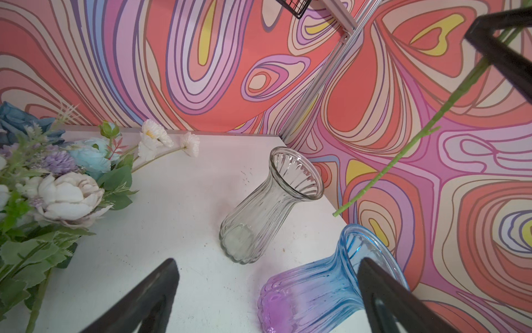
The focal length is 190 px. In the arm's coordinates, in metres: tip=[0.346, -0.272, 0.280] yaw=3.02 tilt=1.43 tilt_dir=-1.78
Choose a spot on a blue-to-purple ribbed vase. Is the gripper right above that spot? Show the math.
Blue-to-purple ribbed vase: pixel (309, 297)
Where the gripper would land: below the image
Offset right in the image ≈ 0.145 m
Offset up in the image ≈ 0.057 m
Image right, in the arm's axes = (cos(yaw), sin(yaw)) = (cos(3.02), sin(3.02)) = (-0.993, 0.121)
Image up, in the arm's axes = (-sin(yaw), cos(yaw)) = (-0.121, -0.993)
Move = offset right × image right + offset up × image up = 0.145 × (-0.993, 0.121) + 0.057 × (-0.121, -0.993) = (-0.151, -0.039) m
Goal = tip + move = (0.346, -0.272) + (-0.151, -0.039) = (0.195, -0.311) m
Distance to move = √((-0.151)² + (-0.039)²) = 0.156 m
Lined up (within 0.02 m)? 0.156 ≥ 0.02, so no
